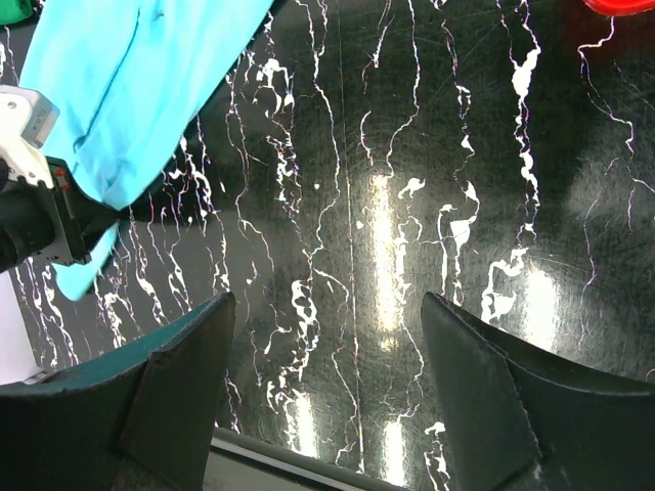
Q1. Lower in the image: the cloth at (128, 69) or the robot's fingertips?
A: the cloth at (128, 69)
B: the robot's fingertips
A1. B

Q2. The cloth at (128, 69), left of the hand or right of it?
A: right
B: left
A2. B

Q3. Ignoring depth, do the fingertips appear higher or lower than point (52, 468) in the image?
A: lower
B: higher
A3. B

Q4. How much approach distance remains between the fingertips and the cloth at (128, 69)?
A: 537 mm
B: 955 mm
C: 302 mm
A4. C

